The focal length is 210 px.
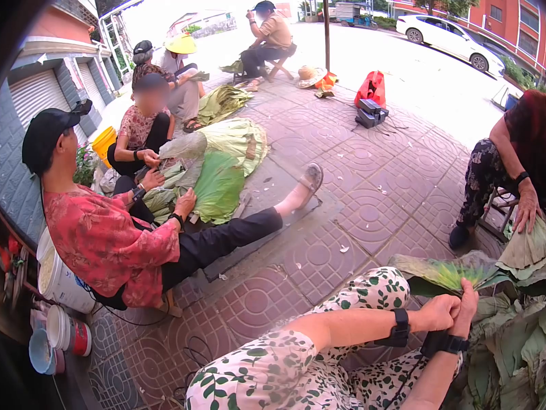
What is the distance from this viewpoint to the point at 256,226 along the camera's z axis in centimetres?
82.3

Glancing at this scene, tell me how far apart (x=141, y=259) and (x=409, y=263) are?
2.475 ft

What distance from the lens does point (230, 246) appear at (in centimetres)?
77.5

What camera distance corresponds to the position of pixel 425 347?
26.0 centimetres

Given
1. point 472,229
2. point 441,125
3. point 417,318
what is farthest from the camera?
point 441,125

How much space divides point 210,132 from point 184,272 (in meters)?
0.839

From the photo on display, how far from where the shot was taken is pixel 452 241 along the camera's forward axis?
0.745 m

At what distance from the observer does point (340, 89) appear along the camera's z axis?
76.22 inches

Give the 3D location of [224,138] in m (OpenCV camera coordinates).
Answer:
(-0.291, -0.391, 1.176)

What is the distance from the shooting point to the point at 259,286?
0.796 m

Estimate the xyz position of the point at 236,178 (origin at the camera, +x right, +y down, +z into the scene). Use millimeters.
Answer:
(-149, -110, 857)

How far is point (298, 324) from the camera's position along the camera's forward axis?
10.89 inches

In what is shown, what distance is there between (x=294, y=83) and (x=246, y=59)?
69.4cm

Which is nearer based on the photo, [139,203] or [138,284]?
[138,284]

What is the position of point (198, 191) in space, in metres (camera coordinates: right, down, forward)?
(-0.319, -0.060, 0.867)

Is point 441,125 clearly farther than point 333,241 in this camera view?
Yes

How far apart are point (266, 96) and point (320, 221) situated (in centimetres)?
158.3

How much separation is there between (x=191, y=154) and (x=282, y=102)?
1.238m

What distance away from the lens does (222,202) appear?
0.825 meters

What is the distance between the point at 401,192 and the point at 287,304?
815mm

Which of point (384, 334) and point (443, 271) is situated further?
point (443, 271)

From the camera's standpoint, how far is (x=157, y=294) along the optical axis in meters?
0.611

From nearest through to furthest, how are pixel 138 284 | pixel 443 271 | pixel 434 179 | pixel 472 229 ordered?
pixel 443 271 < pixel 138 284 < pixel 472 229 < pixel 434 179
